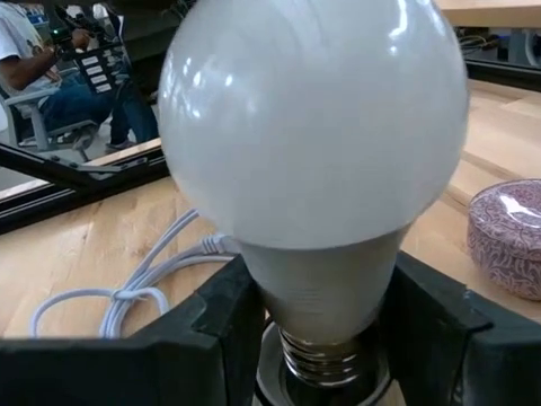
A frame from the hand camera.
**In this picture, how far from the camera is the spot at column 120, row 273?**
0.285m from the camera.

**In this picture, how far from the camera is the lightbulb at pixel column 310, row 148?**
0.057m from the camera.

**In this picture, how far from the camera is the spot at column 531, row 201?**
0.172m from the camera.

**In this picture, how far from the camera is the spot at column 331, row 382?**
0.094m from the camera.

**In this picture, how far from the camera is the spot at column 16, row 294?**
0.298m from the camera.

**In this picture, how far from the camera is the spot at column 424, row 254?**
0.213m from the camera.

